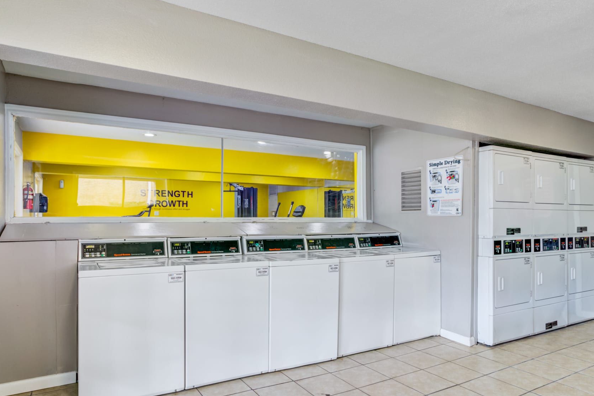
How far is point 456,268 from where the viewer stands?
4.02m

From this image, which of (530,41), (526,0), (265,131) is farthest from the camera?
(265,131)

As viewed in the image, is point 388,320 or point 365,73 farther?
point 388,320

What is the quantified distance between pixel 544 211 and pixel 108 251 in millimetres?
4654

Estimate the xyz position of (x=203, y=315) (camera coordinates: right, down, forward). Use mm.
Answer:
(-728, 918, 2871)

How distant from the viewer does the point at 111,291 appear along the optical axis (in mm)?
2581

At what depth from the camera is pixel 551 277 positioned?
442 centimetres

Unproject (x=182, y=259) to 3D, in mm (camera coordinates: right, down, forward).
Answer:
(-987, 532, 3217)

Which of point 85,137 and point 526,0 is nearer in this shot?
point 526,0

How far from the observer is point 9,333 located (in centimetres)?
281

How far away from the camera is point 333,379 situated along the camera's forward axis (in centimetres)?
304

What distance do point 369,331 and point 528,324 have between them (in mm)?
1942

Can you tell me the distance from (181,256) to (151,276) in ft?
2.05

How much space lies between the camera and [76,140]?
364 cm

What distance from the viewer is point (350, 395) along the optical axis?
9.09 ft

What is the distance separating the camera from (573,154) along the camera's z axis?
4.89 metres

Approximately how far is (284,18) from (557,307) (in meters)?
4.56

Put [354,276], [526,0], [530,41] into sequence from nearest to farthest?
[526,0]
[530,41]
[354,276]

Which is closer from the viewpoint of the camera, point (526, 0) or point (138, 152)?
point (526, 0)

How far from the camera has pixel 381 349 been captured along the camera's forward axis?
147 inches

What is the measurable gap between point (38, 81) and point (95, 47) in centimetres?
171

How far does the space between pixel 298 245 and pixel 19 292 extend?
245 cm

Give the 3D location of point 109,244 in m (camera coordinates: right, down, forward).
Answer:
(-1.57, 0.39, 3.13)
